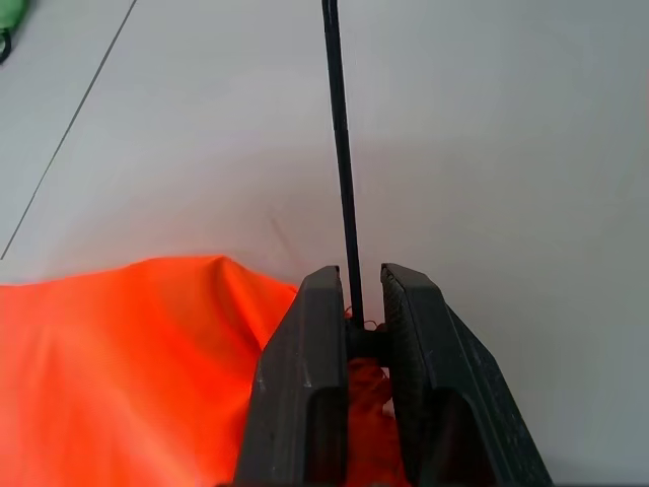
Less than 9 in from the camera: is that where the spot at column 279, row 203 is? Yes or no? Yes.
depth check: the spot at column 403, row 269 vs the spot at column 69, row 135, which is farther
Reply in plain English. Seen from the camera, of the spot at column 403, row 269 and the spot at column 69, row 135 the further one is the spot at column 69, row 135.
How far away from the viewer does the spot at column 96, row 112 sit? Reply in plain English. From the lens, the spot at column 96, row 112 is about 8.3 in away.
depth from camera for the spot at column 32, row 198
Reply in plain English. Measured from the camera, the spot at column 32, row 198 is 8.1 in away.
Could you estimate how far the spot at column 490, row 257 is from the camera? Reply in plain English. The distance from the camera to the spot at column 490, row 257 is 4.2 in.
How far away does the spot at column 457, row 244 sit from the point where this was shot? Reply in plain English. The camera is separated from the spot at column 457, row 244 by 4.4 in.
